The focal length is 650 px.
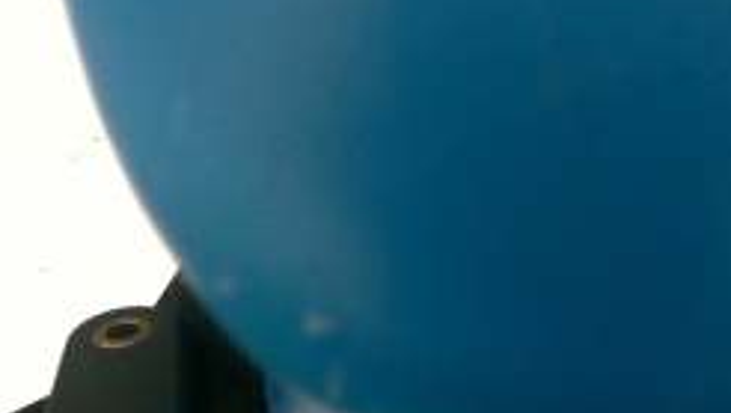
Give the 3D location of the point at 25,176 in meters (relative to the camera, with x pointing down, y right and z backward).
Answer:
(-0.012, -0.136, -0.261)

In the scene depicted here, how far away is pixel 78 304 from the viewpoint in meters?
0.223

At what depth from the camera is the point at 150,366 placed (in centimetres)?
7.9

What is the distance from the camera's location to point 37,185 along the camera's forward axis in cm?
25.8

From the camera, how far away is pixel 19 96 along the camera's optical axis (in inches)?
11.48

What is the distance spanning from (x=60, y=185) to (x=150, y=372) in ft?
0.669

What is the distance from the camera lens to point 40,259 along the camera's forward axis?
0.773ft

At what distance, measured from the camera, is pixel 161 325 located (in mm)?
86

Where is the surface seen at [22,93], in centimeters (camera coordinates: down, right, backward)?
(-5.1, -15.5, -29.2)

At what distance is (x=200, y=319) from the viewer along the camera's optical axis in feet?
0.308

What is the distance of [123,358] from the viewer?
0.080 metres

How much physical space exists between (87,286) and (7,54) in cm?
15.1

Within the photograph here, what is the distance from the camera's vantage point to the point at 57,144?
271 mm

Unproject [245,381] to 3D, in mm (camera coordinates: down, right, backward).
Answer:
(24, -17, -92)
